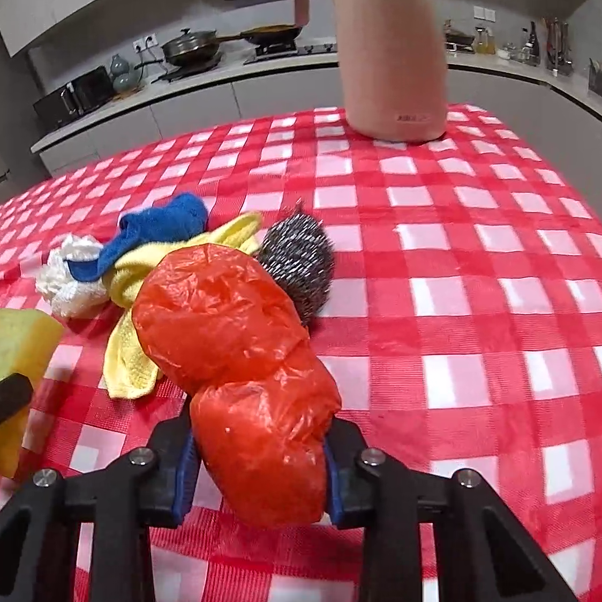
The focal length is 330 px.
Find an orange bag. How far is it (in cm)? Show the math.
Location: (213, 320)
Endpoints: (191, 415), (311, 350)
Size in pixels = √((311 − 191)² + (415 − 350)²) = 136 px
Real size ≈ 4.2 cm
Depth = focal length × real size ÷ size in pixels = 330 × 4.2 ÷ 136 = 10.2 cm
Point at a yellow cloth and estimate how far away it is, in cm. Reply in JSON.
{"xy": [130, 373], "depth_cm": 17.3}
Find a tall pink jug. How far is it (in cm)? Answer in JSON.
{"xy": [371, 66], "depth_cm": 25.3}
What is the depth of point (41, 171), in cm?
177.6
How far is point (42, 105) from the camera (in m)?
1.452
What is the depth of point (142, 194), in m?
0.355
